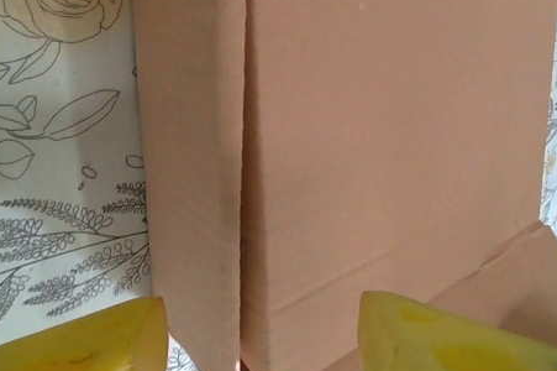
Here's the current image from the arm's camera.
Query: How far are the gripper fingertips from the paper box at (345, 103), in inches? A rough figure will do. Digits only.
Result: 2
